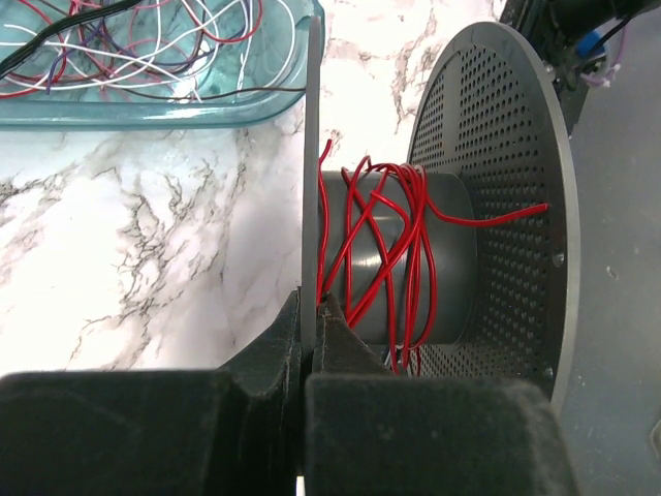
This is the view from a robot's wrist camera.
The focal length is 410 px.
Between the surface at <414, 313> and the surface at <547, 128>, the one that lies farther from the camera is the surface at <414, 313>.
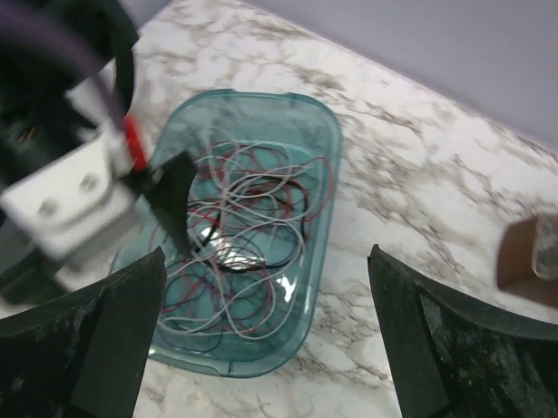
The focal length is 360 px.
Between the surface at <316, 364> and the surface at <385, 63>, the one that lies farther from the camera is the surface at <385, 63>.
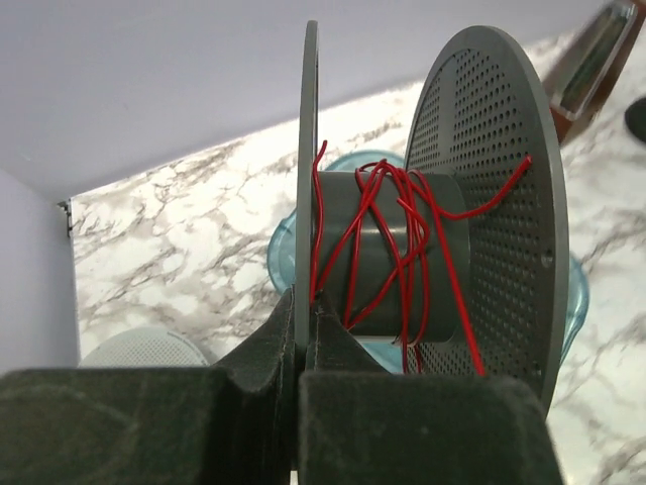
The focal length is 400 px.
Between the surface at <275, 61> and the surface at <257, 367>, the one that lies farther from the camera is the surface at <275, 61>.
